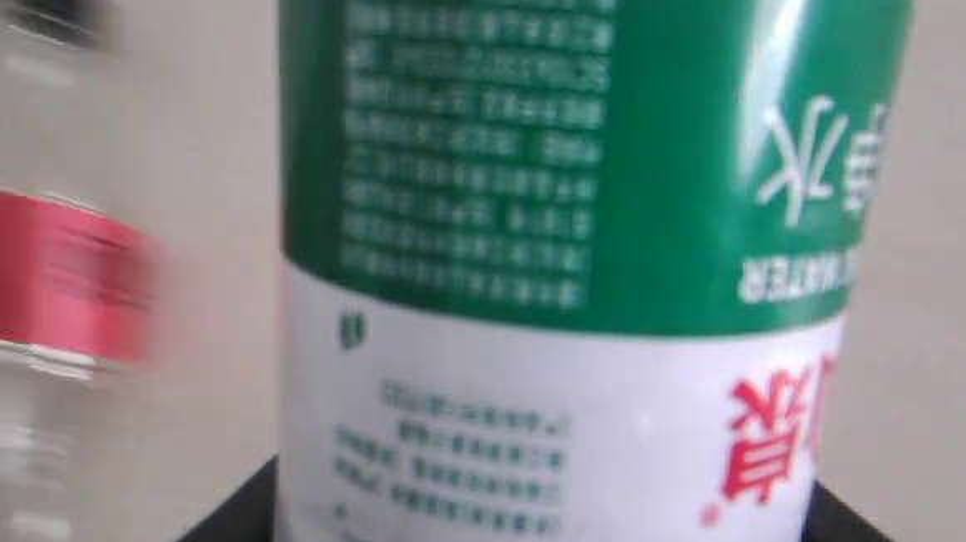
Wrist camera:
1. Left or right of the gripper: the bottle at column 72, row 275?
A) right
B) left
B)
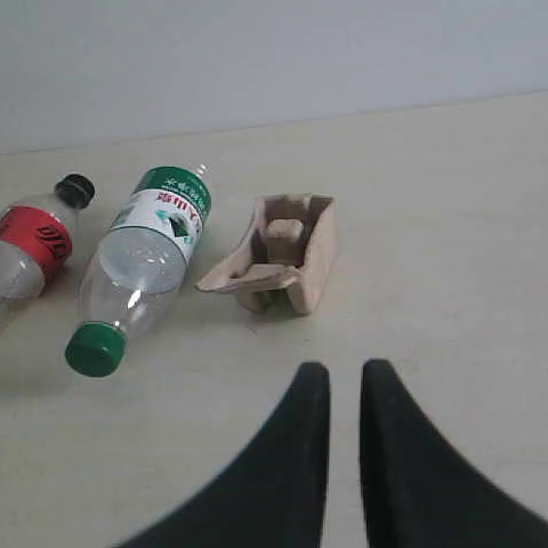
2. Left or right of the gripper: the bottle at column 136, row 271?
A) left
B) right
A)
